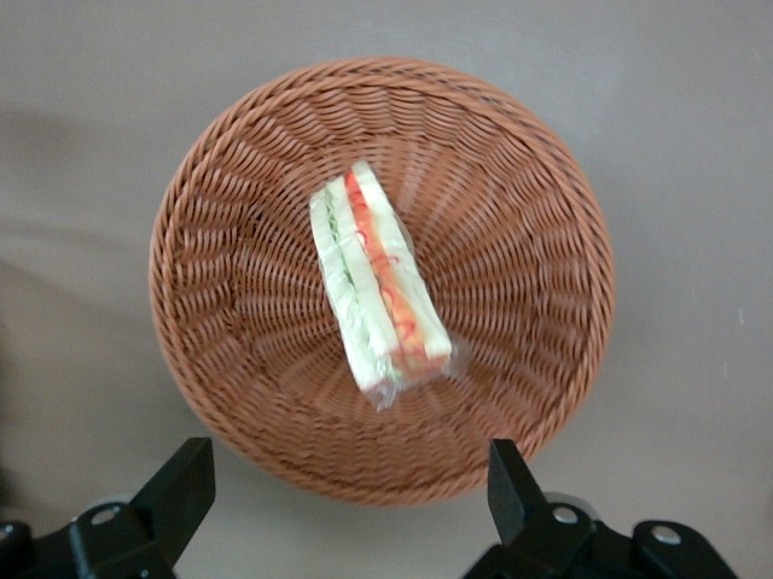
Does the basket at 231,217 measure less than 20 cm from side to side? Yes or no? No.
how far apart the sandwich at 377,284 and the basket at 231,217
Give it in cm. ~13.7 cm.
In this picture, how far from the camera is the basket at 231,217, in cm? ~31.6 cm.
